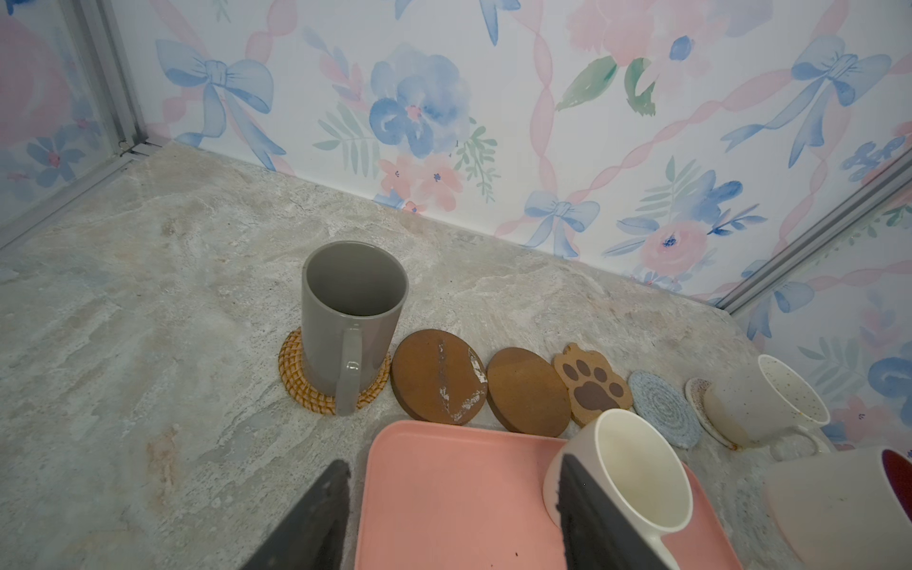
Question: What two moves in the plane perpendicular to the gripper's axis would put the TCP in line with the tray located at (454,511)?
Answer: right by 0.7 centimetres, then down by 19.3 centimetres

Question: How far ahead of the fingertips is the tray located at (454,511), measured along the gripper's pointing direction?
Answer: ~10.5 centimetres

